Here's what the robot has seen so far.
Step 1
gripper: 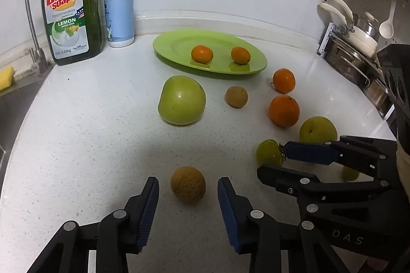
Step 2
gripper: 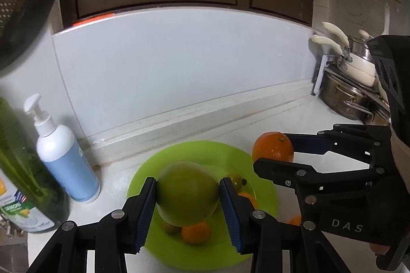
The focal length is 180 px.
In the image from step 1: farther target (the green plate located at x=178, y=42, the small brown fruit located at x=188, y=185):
The green plate
